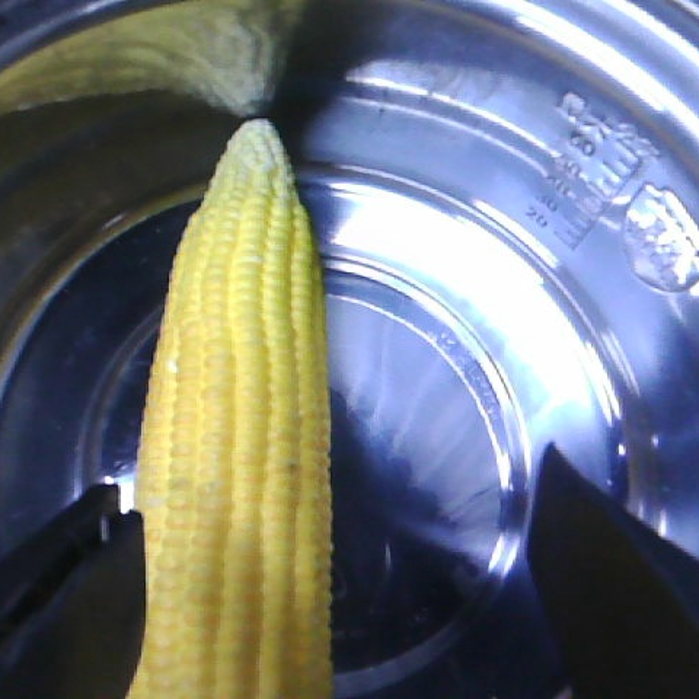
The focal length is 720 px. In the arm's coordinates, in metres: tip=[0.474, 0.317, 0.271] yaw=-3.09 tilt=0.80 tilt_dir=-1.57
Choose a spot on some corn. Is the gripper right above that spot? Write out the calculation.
Corn: pixel (233, 462)
Where the gripper would land: (325, 568)
Error right in the image ≈ -0.020 m
Error up in the image ≈ 0.021 m
Image right, in the arm's axes = (cos(yaw), sin(yaw)) = (cos(-3.09), sin(-3.09)) = (-0.999, -0.052)
Image up, in the arm's axes = (-sin(yaw), cos(yaw)) = (0.052, -0.999)
Move = error right × image right + error up × image up = -0.020 × (-0.999, -0.052) + 0.021 × (0.052, -0.999) = (0.021, -0.020) m
New position = tip + move = (0.474, 0.317) + (0.021, -0.020) = (0.495, 0.297) m
Length of the move = √(0.021² + (-0.020)²) = 0.029 m
Lined up (within 0.02 m)? 0.029 ≥ 0.02, so no
